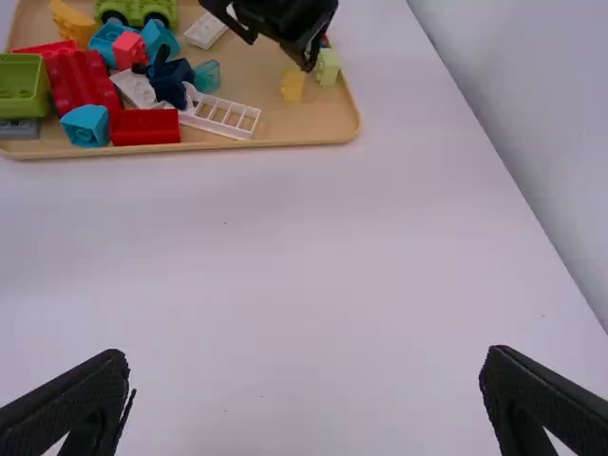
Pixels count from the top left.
1. wrist view, how much up or down to line the jaws with the green box @ (24, 78)? No need to be exact. Reply in plain English.
Estimate: 5 cm up.
2. Say how far the tool tip is from the red block @ (134, 127). No need to be exact. Reply in plain English.
The gap is 34 cm.
3. In gripper-forward terms, how far away is the green box @ (24, 78) from the tips? No need to be exact. Reply in plain English.
The green box @ (24, 78): 31 cm.
